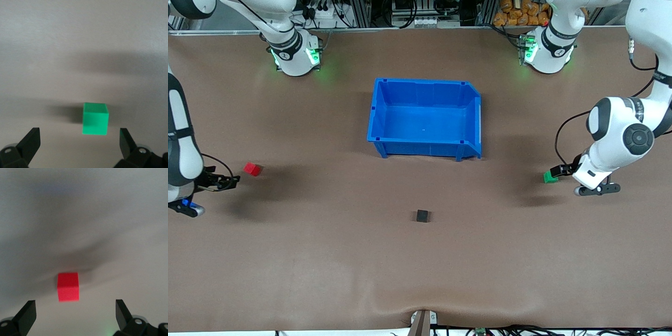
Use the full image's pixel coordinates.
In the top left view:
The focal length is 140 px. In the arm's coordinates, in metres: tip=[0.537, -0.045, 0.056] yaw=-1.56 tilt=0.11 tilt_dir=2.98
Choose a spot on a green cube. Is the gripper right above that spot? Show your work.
Green cube: pixel (95, 118)
Where the gripper would land: (80, 131)
Gap right in the picture ~ 0.019 m
Gap up in the picture ~ 0.018 m
Picture right, in the arm's axes = (cos(yaw), sin(yaw)) = (cos(-1.56), sin(-1.56)) = (0.011, -1.000)
Picture up, in the arm's axes = (-sin(yaw), cos(yaw)) = (1.000, 0.011)
Move = gap right * picture right + gap up * picture up = 0.019 * (0.011, -1.000) + 0.018 * (1.000, 0.011) = (0.018, -0.019) m
New position = tip + move = (0.537, -0.045) + (0.018, -0.019) = (0.555, -0.064) m
Distance to move = sqrt(0.018**2 + (-0.019)**2) = 0.026 m
Lined up (within 0.02 m)? 0.026 >= 0.02, so no
